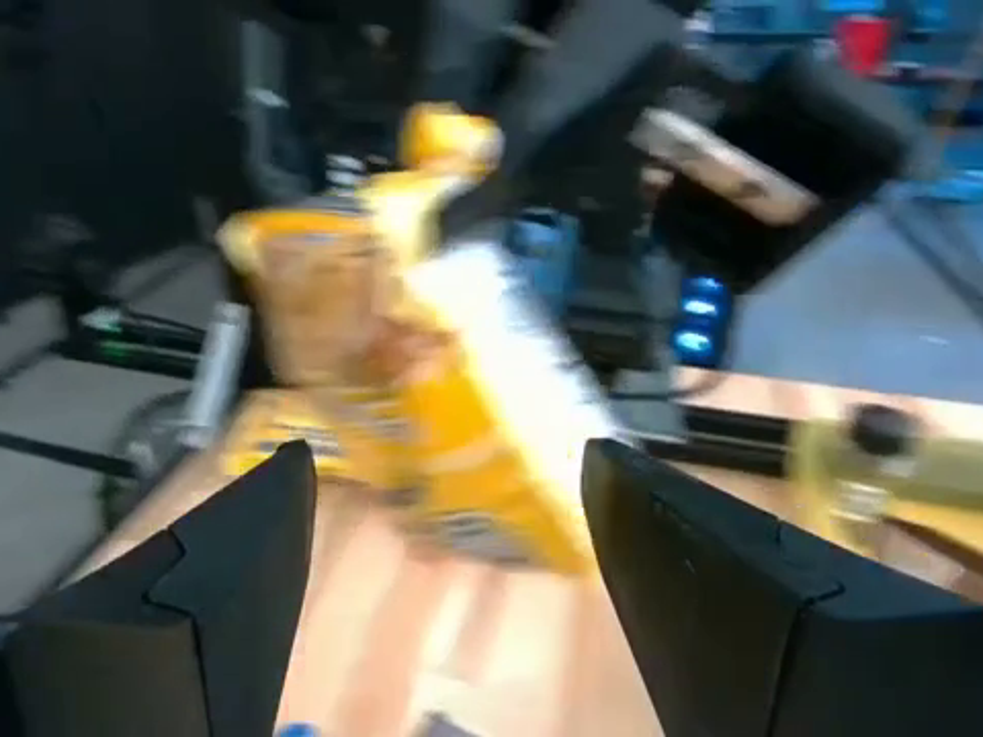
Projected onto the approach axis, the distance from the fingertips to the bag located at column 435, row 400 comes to 2.4 cm.
